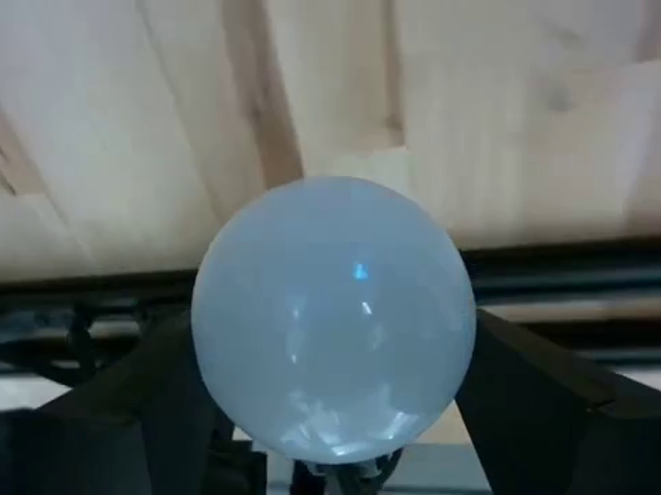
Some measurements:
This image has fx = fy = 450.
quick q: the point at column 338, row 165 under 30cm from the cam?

Yes

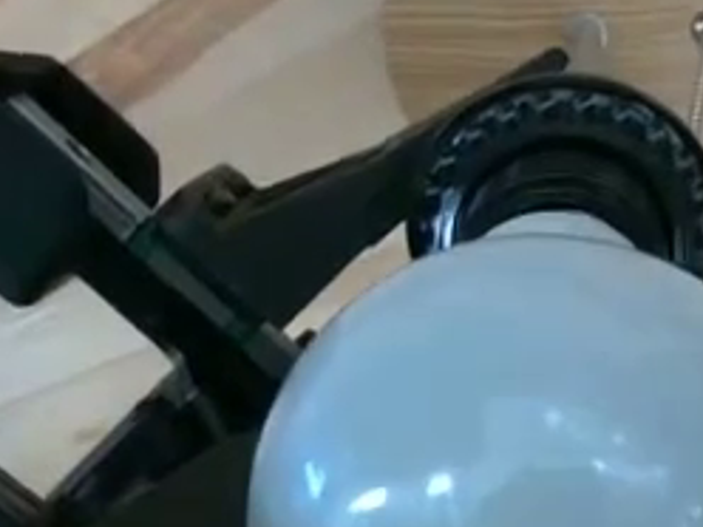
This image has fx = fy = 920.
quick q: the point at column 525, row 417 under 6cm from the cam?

No

